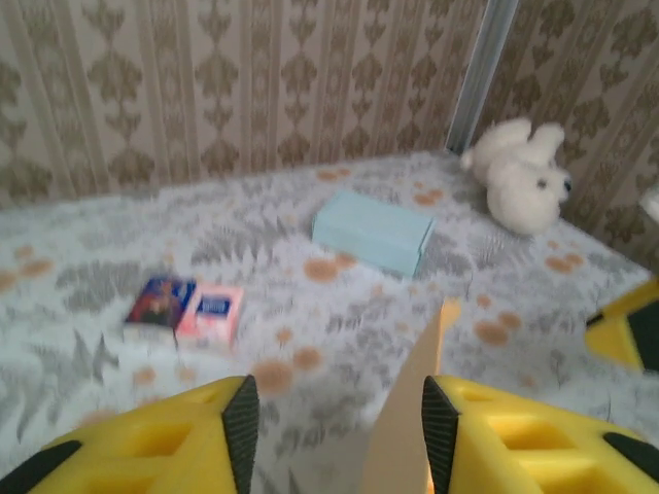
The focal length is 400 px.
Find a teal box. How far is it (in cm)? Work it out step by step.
Position in the image: (387, 236)
Edges: (316, 214), (424, 248)
Span in the image = sqrt((424 - 316)^2 + (248 - 214)^2) = 113 px
Actual span: about 15.1 cm
Depth = focal length * actual span / span in the image = 400 * 15.1 / 113 = 53.5 cm
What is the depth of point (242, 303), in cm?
45.9
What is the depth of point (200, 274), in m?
0.488
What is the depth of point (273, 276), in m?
0.503
